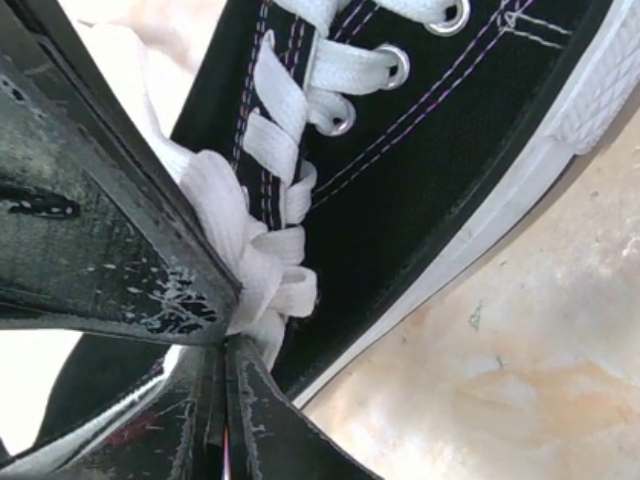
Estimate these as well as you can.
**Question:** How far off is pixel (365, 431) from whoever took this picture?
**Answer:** approx. 18.0 cm

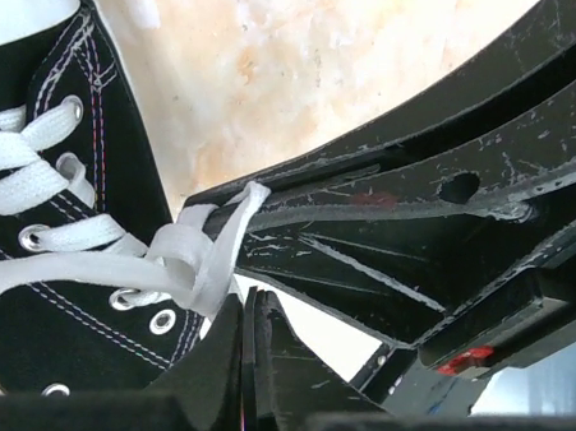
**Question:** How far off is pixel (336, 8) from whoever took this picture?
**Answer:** approx. 28.3 cm

